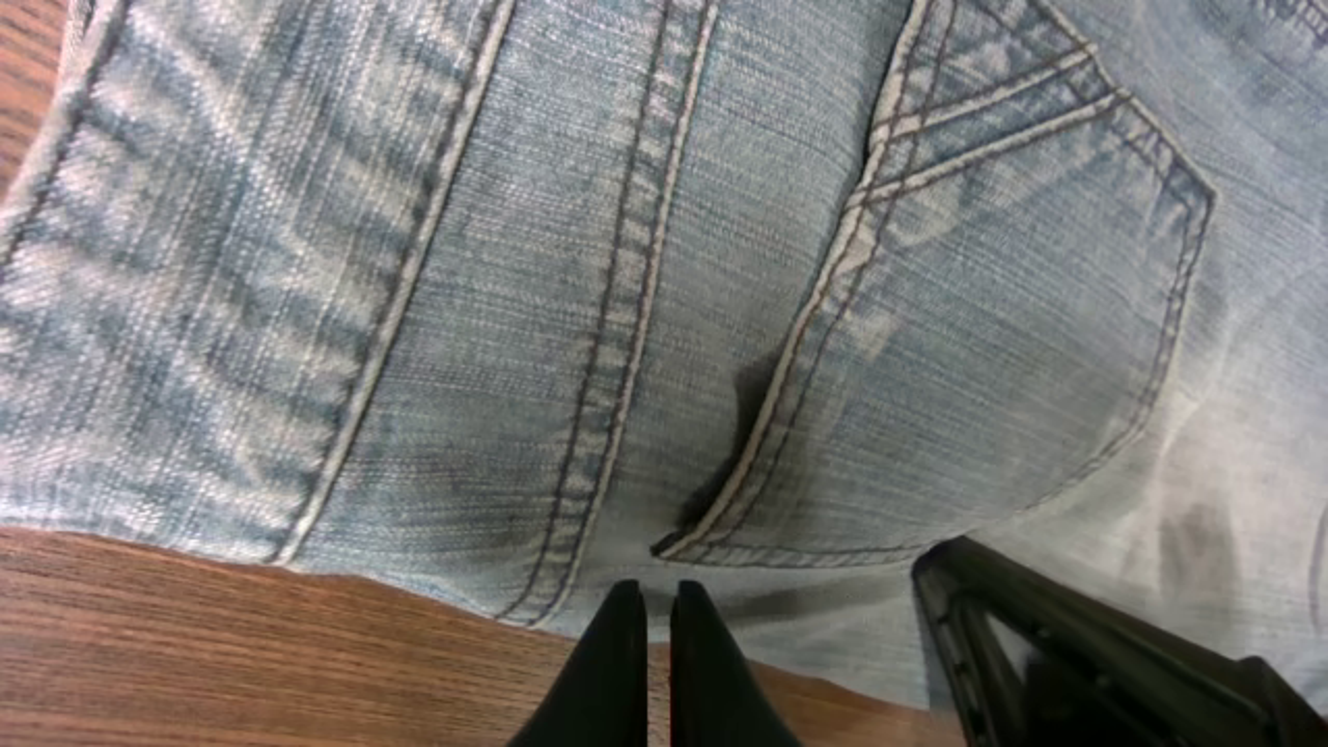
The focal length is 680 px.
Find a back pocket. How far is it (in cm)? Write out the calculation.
Pixel: (970, 374)
Opposite edges: (863, 563), (1098, 68)
Span in pixels = √((1098 − 863)² + (563 − 68)²) = 548 px
Physical span ≈ 12.0 cm
Distance = focal length × physical span / span in pixels = 680 × 12.0 / 548 = 14.9 cm
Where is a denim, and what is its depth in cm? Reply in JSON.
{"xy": [532, 299], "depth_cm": 10.4}
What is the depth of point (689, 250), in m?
0.11
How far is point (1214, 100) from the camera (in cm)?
17.2
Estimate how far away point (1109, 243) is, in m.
0.16
